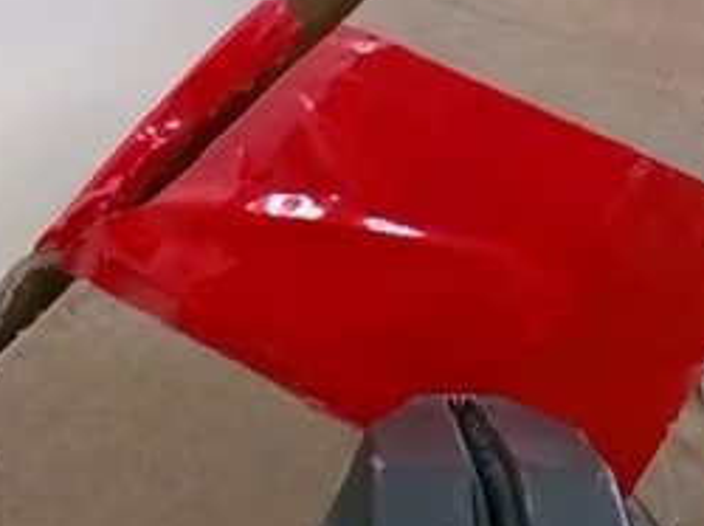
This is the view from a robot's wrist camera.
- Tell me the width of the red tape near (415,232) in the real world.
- About 5.8 centimeters
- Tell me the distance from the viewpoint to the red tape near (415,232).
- About 11.7 centimeters
